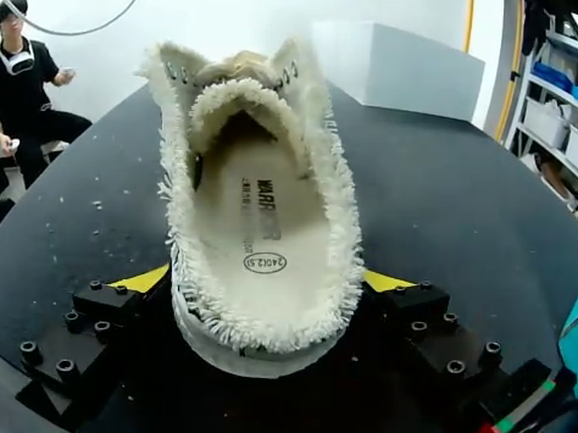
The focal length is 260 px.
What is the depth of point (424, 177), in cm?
21.1
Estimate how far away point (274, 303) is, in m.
0.082
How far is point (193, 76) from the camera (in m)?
0.149
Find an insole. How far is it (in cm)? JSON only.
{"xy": [264, 226], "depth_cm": 11.8}
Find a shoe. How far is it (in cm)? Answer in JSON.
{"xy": [257, 187], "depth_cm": 13.8}
